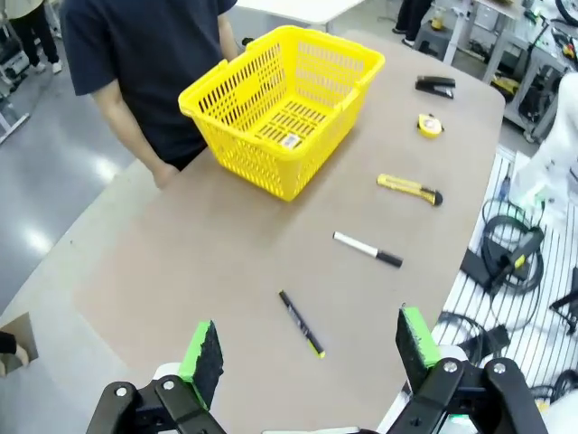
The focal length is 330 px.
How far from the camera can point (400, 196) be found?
2.123 feet

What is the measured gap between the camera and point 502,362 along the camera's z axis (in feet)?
0.273

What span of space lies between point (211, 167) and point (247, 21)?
2.404 m

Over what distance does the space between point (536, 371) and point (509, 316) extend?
0.548 feet

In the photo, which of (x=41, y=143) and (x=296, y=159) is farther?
(x=41, y=143)

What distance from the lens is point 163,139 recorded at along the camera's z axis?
83.5cm

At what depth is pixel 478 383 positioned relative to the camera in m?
0.083

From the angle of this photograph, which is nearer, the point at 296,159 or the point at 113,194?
the point at 296,159

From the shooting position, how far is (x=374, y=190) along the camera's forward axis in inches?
25.76

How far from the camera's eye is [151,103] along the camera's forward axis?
0.730m

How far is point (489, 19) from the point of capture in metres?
2.634

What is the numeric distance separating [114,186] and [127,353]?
1.545m

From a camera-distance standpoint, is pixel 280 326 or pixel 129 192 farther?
pixel 129 192

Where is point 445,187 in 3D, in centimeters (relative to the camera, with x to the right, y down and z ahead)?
(34.6, -7.0, 65.9)

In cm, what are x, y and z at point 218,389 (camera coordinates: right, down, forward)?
(-11.2, 27.2, 46.9)

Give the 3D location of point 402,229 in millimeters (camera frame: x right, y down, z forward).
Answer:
(222, 19, 608)

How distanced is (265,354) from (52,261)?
165.1cm

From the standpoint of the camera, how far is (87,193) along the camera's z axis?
1.796 metres

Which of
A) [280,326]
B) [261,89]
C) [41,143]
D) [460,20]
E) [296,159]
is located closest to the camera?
[296,159]

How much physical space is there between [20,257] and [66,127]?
1.128 meters

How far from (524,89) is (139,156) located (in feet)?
7.717

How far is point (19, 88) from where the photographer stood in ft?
8.450

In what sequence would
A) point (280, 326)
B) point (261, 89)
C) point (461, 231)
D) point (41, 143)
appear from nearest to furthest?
point (280, 326)
point (461, 231)
point (261, 89)
point (41, 143)
